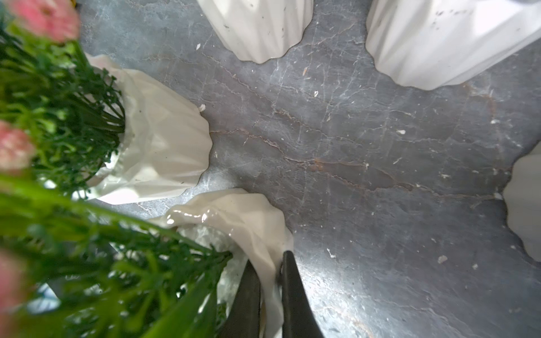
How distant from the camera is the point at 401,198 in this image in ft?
0.464

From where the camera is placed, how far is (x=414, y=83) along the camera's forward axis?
0.458 feet

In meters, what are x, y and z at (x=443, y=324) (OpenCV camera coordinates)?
(0.122, 0.103, 0.130)

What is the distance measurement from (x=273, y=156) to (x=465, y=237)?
0.146 m

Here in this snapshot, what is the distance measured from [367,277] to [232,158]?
0.458 feet

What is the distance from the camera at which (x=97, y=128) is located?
95mm

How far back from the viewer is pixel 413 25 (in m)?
0.103

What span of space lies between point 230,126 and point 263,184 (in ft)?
0.194

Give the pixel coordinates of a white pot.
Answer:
[248,222]

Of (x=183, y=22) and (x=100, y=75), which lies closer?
(x=100, y=75)

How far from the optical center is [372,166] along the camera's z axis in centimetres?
14.7

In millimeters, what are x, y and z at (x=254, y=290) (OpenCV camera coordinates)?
(-5, 45, 72)

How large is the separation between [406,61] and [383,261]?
13.2 cm

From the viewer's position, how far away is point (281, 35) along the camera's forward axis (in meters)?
0.145

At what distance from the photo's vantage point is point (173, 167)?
13.6 cm

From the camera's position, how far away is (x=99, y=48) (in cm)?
21.9

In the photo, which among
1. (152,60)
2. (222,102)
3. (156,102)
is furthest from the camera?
(152,60)

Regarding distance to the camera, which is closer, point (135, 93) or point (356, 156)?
point (135, 93)
